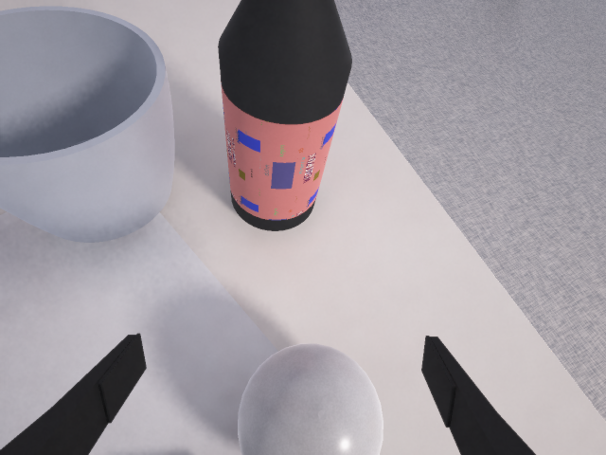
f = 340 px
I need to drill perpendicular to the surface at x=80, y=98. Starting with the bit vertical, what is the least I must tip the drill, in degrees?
80 deg
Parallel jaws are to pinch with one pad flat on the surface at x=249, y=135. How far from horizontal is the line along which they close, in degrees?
0 deg
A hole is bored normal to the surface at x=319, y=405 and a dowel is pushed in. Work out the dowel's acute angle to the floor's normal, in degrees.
9 deg
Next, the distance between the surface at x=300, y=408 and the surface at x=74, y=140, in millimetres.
250 millimetres
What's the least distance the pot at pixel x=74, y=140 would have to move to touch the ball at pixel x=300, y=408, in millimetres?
117 millimetres
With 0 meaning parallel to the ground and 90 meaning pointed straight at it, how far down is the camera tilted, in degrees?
58 deg
